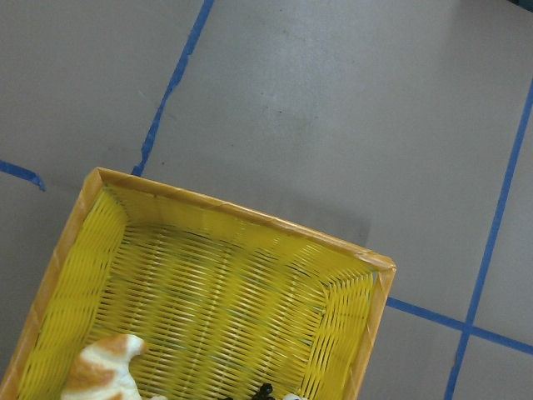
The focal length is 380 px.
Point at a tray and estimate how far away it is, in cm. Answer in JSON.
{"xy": [241, 212], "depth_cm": 33.6}
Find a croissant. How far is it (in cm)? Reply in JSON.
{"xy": [104, 374], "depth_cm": 32.6}
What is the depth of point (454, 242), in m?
0.444
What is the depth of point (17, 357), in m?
0.296
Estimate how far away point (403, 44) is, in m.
0.455
